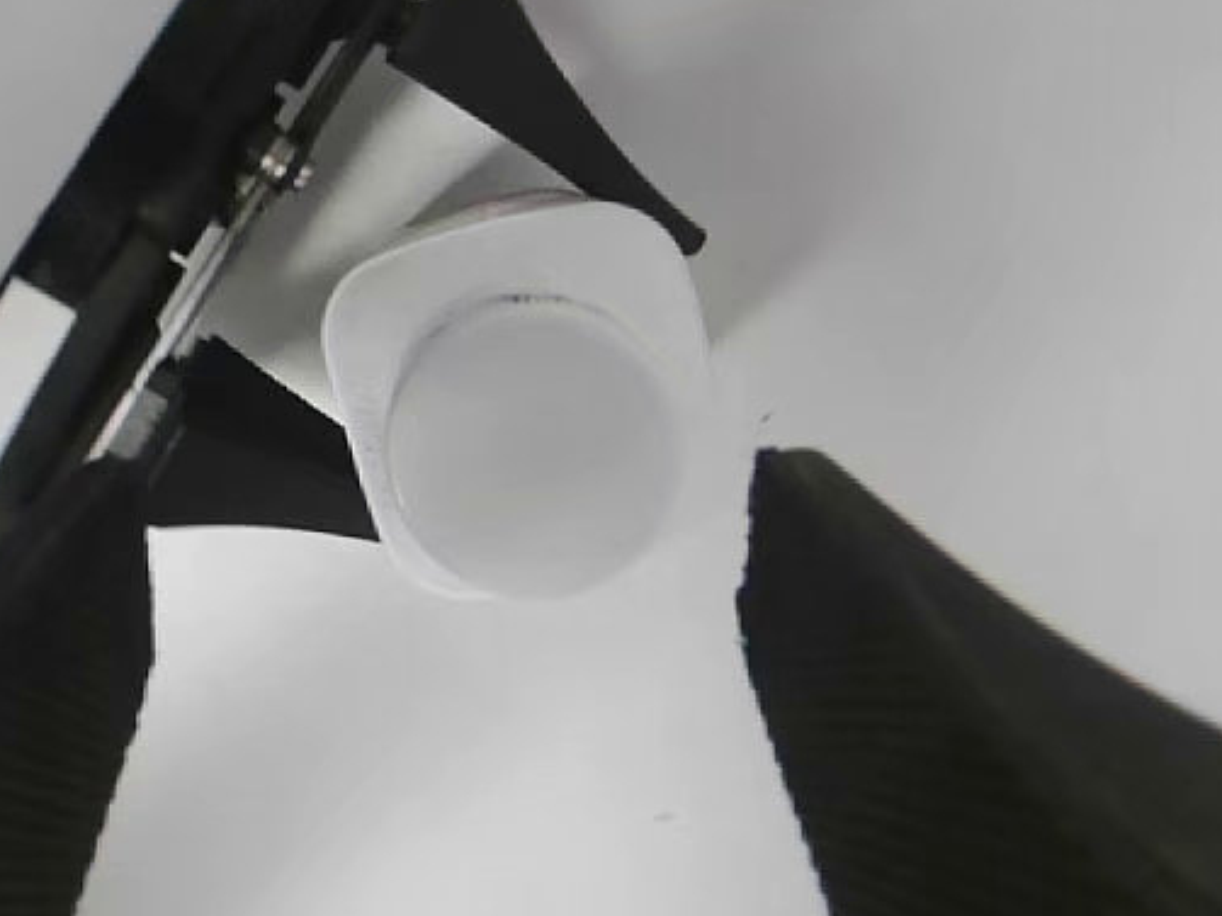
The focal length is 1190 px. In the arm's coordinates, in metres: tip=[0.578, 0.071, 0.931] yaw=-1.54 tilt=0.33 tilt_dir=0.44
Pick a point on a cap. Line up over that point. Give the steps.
Cap: pixel (530, 443)
Where the gripper would land: (482, 459)
Error right in the picture ≈ 0.006 m
Error up in the picture ≈ 0.003 m
Picture right, in the arm's axes = (cos(yaw), sin(yaw)) = (cos(-1.54), sin(-1.54)) = (0.031, -1.000)
Picture up, in the arm's axes = (-sin(yaw), cos(yaw)) = (1.000, 0.031)
Move = error right × picture right + error up × picture up = 0.006 × (0.031, -1.000) + 0.003 × (1.000, 0.031) = (0.003, -0.006) m
Goal = tip + move = (0.578, 0.071) + (0.003, -0.006) = (0.581, 0.065) m
Length of the move = √(0.003² + (-0.006)²) = 0.007 m
Lined up already (within 0.02 m)? 0.007 < 0.02, so yes
